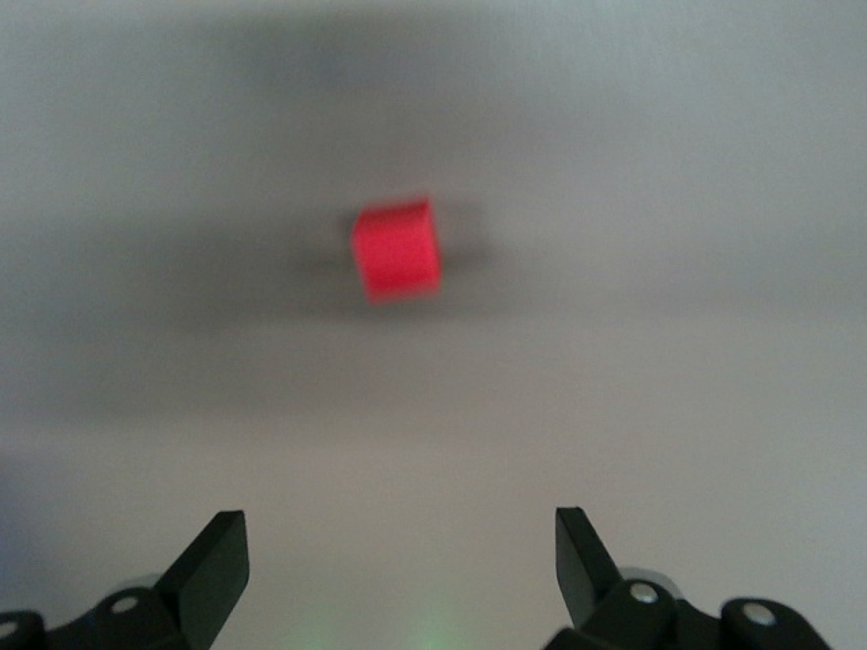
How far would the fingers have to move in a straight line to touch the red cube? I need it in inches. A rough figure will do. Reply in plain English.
Straight-line range from the fingertips to the red cube: 5 inches.
